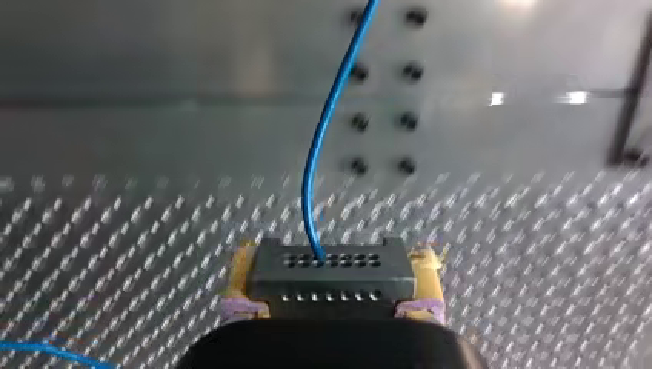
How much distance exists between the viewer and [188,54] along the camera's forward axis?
0.842 ft

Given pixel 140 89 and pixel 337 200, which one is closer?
pixel 140 89

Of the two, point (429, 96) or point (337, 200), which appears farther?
point (337, 200)

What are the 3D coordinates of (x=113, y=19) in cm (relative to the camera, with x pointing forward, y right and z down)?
(24.8, -11.4, -9.5)

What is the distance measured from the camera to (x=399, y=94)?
0.268 meters

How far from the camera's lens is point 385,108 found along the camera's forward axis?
10.71 inches

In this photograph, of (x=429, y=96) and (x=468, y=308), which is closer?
(x=429, y=96)

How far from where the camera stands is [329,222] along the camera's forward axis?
0.312 m

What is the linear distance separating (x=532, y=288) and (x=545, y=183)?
88mm

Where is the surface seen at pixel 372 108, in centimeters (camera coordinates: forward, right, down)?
(27.2, 2.6, -5.2)

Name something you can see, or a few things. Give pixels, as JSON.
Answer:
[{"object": "dark grey connector", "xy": [326, 265]}, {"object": "blue cable", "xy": [320, 137]}]

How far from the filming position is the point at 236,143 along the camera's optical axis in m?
0.283

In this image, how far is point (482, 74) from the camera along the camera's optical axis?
0.262 meters

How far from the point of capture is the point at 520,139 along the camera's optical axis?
0.282 metres

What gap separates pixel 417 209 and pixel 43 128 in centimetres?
23.6

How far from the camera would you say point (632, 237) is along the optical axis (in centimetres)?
31.9

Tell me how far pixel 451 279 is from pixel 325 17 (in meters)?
0.201

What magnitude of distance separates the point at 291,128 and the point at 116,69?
10.3 cm
